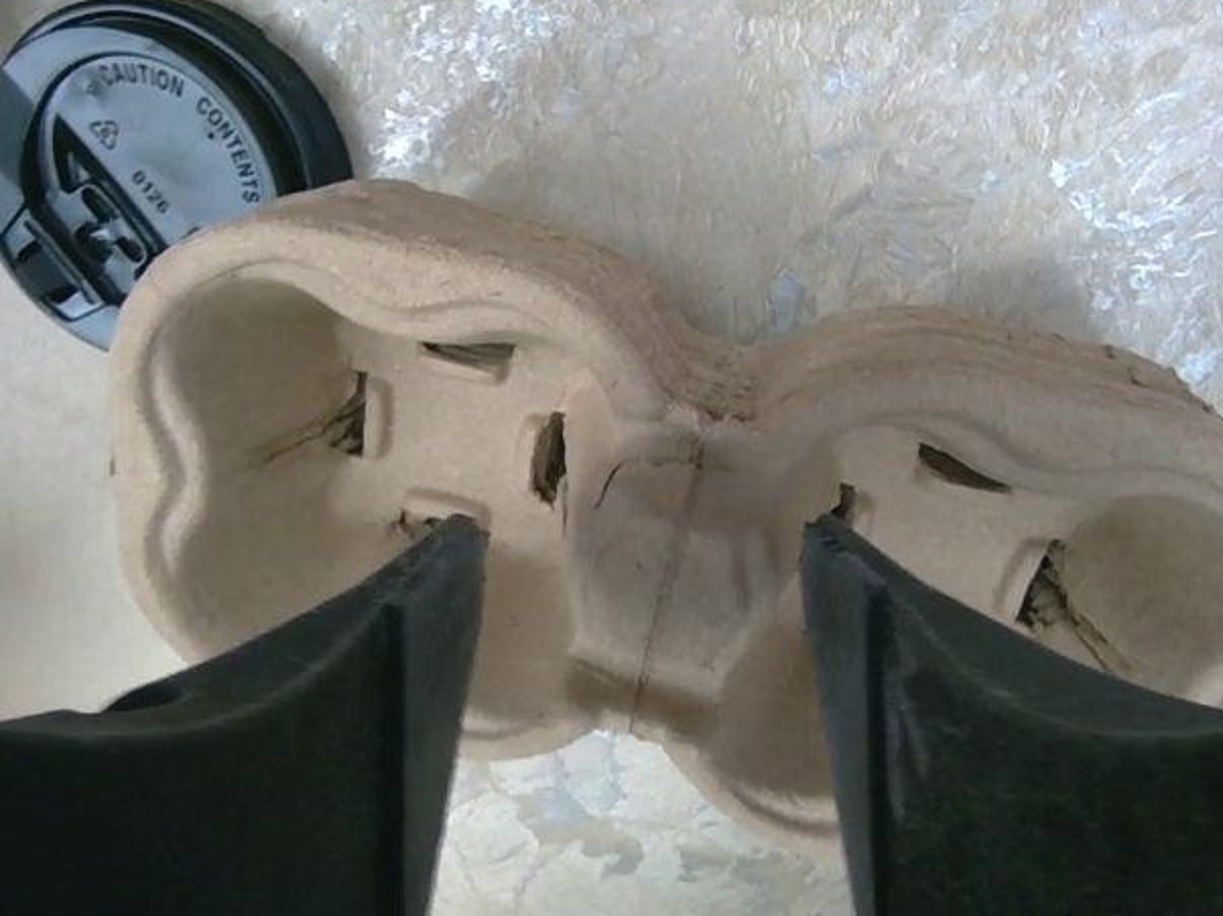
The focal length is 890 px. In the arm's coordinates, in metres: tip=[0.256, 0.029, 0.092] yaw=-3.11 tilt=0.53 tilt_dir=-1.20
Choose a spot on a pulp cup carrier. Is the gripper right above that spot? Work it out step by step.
Pulp cup carrier: pixel (1033, 449)
Spot straight below the gripper: (641, 532)
Offset right in the image ≈ 0.061 m
Offset up in the image ≈ 0.019 m
Image right, in the arm's axes = (cos(yaw), sin(yaw)) = (cos(-3.11), sin(-3.11)) = (-1.000, -0.032)
Image up, in the arm's axes = (-sin(yaw), cos(yaw)) = (0.032, -1.000)
Move = offset right * image right + offset up * image up = 0.061 * (-1.000, -0.032) + 0.019 * (0.032, -1.000) = (-0.060, -0.021) m
New position = tip + move = (0.256, 0.029) + (-0.060, -0.021) = (0.196, 0.008) m
Distance to move = sqrt((-0.060)^2 + (-0.021)^2) = 0.064 m
Lined up (within 0.02 m)? 0.064 >= 0.02, so no
